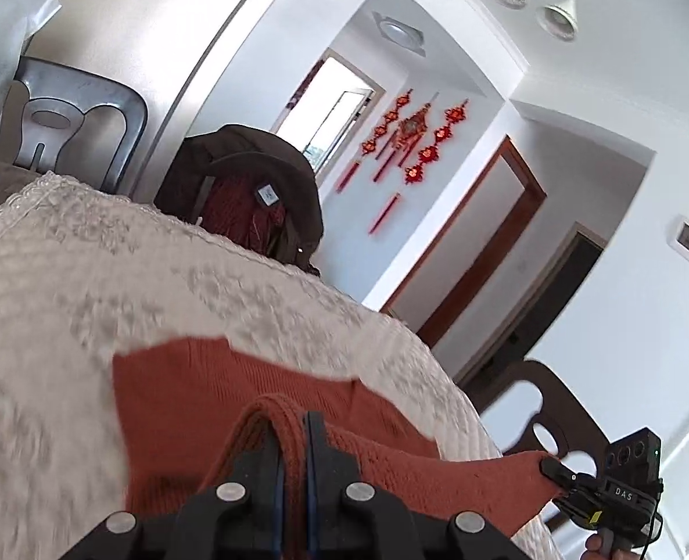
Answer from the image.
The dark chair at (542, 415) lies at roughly 0.71m from the camera.
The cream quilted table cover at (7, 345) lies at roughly 0.18m from the camera.
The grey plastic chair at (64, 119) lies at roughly 0.51m from the camera.
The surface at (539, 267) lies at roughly 3.01m from the camera.
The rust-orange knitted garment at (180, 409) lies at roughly 0.24m from the camera.
